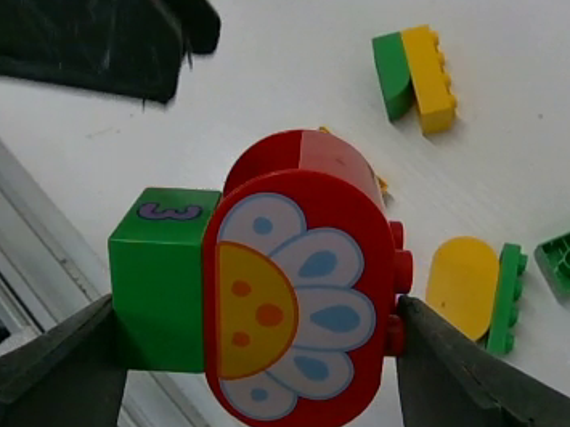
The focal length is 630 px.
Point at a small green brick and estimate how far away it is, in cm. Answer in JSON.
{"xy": [154, 243], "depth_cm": 12.4}
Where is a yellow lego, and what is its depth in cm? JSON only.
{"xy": [434, 98], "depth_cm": 39.8}
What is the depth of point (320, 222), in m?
0.120
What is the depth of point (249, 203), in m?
0.119
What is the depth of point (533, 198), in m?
0.397
